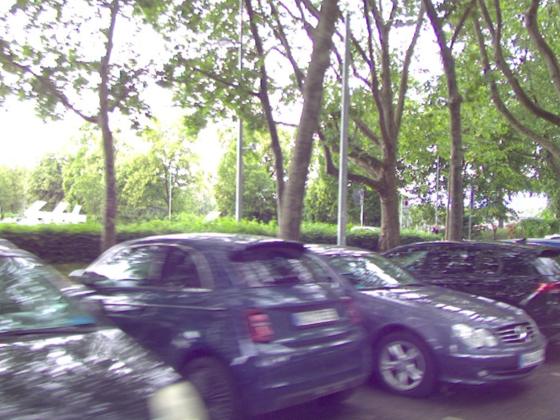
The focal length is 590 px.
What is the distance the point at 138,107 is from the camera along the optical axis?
2176cm

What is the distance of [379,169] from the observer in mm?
26479

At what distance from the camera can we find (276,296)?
177 inches

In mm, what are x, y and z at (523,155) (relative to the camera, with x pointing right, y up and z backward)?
(17842, 3877, -47012)

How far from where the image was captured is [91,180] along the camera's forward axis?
70.3 meters

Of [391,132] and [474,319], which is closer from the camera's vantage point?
[474,319]

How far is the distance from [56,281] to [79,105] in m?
16.9

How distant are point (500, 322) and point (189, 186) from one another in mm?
67301

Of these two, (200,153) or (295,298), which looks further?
(200,153)

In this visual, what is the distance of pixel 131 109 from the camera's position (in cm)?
2162

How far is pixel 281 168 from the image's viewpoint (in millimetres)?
58043

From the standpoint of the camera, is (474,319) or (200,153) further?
(200,153)

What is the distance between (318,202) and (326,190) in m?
3.76

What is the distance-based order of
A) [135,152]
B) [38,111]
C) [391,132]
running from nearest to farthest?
[38,111], [391,132], [135,152]

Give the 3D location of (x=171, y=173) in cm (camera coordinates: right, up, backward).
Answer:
(-1388, 446, -7368)

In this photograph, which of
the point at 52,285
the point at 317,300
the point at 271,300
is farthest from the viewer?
the point at 317,300

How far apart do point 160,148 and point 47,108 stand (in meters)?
53.2

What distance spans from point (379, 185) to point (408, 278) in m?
19.4

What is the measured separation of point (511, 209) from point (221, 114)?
27007mm

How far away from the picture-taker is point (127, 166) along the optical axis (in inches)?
2914

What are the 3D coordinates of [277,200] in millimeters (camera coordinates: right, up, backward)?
(-449, 927, -59580)

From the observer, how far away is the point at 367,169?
27.8 meters

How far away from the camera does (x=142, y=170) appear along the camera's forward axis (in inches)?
2815
